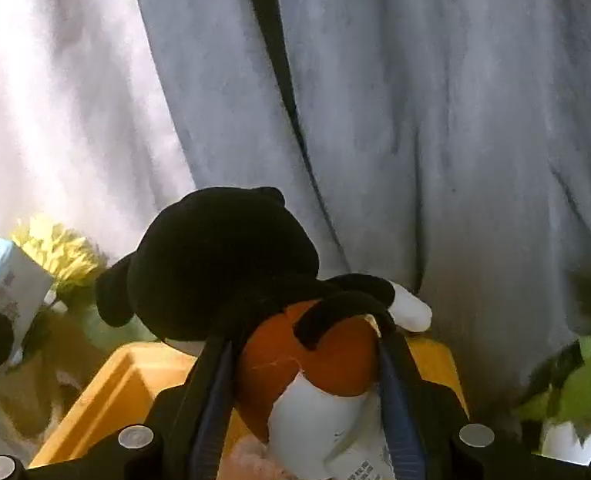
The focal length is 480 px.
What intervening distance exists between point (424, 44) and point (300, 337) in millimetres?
326

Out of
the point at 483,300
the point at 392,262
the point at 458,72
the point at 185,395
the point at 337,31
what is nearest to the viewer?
the point at 185,395

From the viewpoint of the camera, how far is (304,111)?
13.85 inches

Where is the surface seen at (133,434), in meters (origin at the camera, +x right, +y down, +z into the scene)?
(-0.029, 0.035, 0.078)

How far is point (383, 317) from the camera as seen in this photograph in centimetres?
11.4

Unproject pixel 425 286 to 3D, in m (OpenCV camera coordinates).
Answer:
(0.109, 0.039, 0.386)

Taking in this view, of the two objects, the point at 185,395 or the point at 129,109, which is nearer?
the point at 185,395

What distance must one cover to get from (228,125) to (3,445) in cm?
36.2

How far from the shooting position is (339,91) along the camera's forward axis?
33.9 centimetres

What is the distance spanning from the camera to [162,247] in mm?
150

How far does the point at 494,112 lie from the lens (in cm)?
28.2

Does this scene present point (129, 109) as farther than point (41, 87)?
Yes

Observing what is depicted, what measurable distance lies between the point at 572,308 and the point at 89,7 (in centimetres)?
56.1

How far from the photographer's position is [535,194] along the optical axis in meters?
0.307

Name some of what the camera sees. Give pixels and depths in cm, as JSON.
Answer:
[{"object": "plush toy", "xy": [288, 345], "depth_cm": 10.6}]

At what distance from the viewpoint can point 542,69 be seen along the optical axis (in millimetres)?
279

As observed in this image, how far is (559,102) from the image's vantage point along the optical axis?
13.56 inches

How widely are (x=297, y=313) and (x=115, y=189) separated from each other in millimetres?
346
